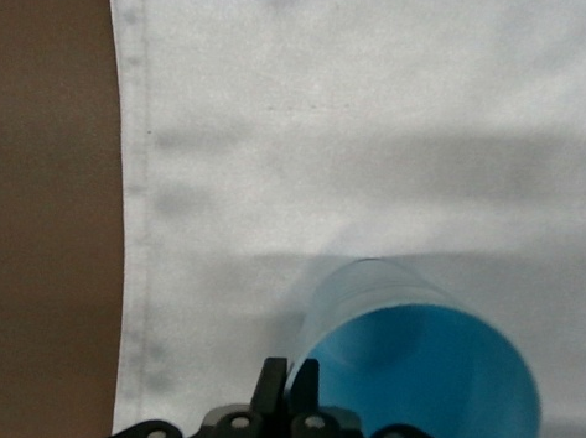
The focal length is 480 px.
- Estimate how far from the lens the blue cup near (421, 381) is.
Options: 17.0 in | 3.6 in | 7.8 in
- 7.8 in
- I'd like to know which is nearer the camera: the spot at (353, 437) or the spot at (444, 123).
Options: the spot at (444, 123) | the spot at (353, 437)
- the spot at (353, 437)
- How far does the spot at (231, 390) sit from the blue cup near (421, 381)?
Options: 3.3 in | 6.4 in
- 3.3 in
